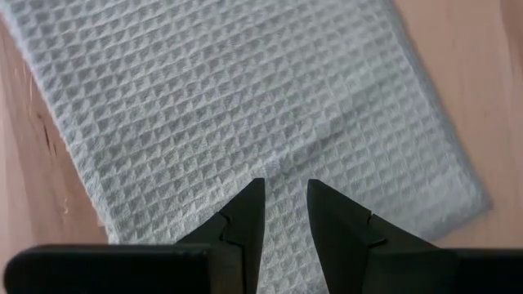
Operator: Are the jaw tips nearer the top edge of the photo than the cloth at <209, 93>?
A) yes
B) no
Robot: B) no
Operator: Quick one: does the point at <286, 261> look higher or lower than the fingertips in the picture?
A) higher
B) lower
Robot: B) lower
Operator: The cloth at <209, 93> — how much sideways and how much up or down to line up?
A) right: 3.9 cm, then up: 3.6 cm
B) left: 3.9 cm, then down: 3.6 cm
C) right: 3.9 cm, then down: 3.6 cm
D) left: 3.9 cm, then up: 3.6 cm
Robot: D) left: 3.9 cm, then up: 3.6 cm
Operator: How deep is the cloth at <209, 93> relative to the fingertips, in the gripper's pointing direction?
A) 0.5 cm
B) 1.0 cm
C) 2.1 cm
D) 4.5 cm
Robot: D) 4.5 cm
